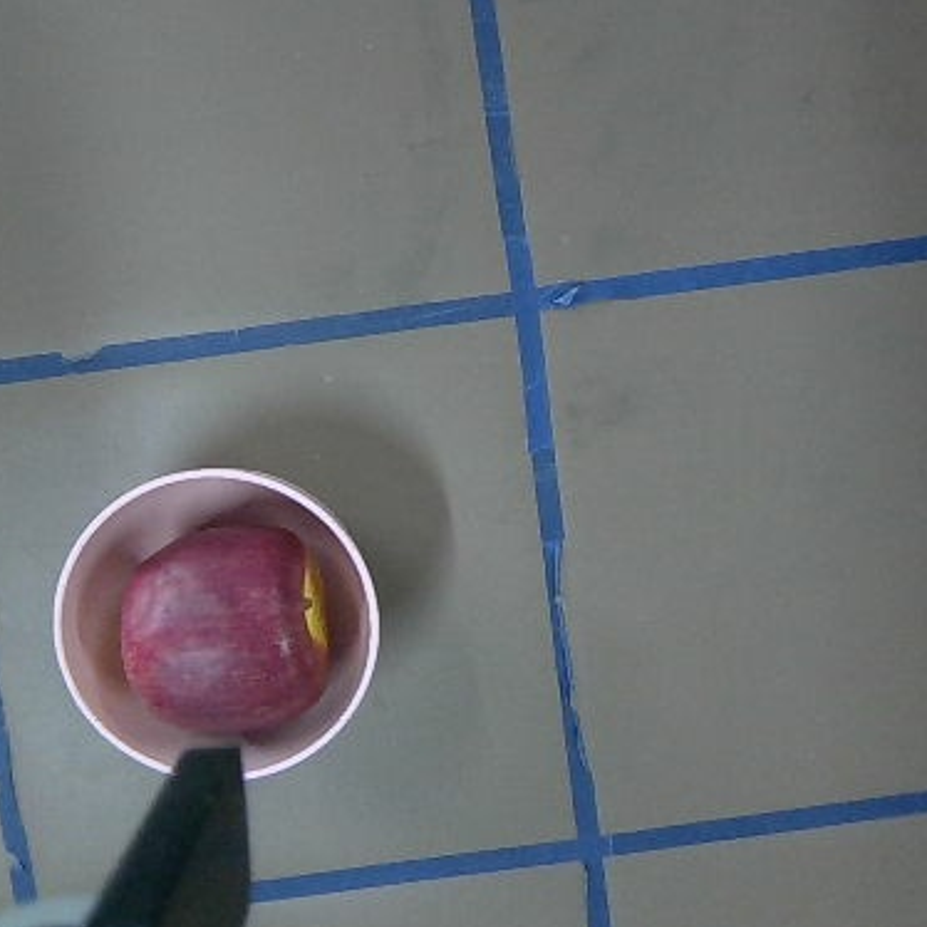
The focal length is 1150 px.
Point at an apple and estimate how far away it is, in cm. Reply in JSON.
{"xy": [226, 633], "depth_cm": 42.4}
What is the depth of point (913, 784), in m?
0.498
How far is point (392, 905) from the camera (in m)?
0.501
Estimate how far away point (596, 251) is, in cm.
46.7
